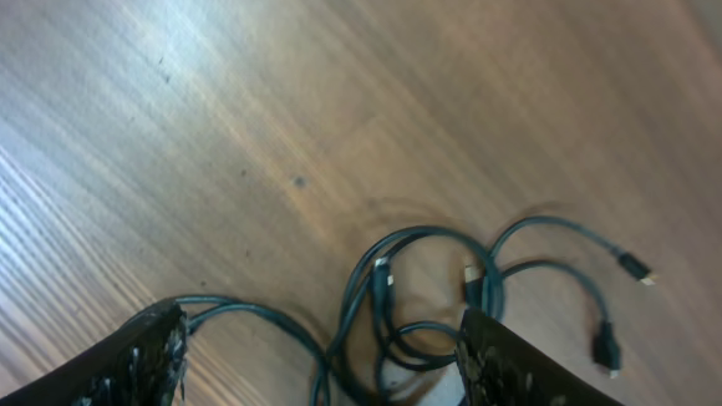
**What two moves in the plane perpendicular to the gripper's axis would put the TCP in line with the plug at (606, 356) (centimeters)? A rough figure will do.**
Right by 27 cm; down by 24 cm.

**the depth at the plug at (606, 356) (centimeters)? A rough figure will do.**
38 cm.

